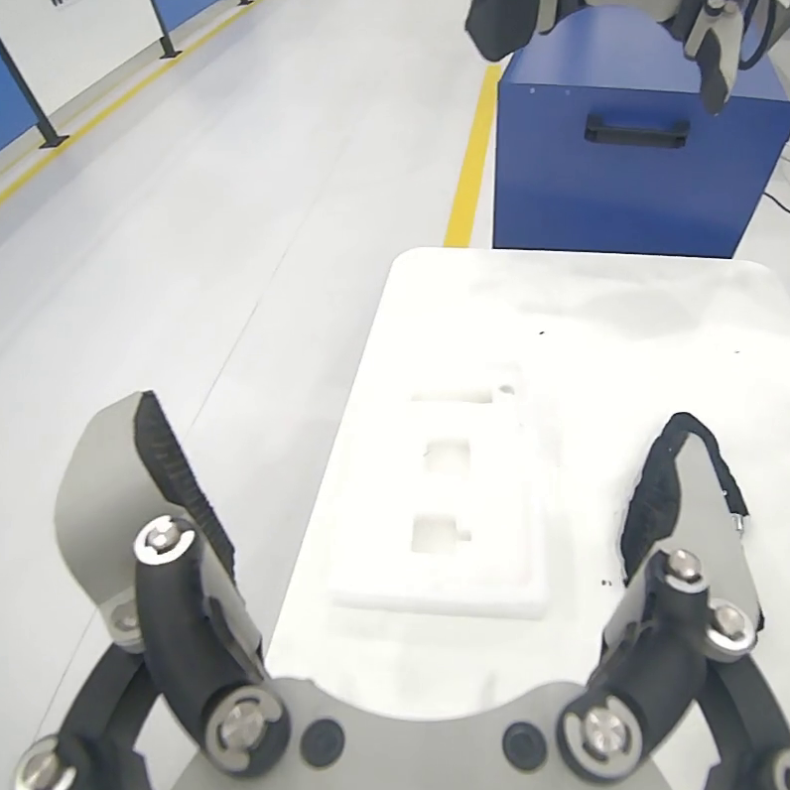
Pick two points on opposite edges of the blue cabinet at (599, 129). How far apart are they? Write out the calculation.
Actual span: about 40.9 cm
Endpoints: (496, 125), (789, 138)
Span in pixels = sqrt((789 - 496)^2 + (138 - 125)^2) = 293 px
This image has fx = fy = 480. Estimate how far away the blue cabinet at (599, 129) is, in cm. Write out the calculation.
Depth = focal length * actual span / span in pixels = 480 * 40.9 / 293 = 67.0 cm
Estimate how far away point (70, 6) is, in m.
2.804
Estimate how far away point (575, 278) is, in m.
0.730
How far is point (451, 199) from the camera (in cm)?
200.3
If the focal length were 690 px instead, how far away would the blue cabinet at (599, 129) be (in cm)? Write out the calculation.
Depth = focal length * actual span / span in pixels = 690 * 40.9 / 293 = 96.3 cm
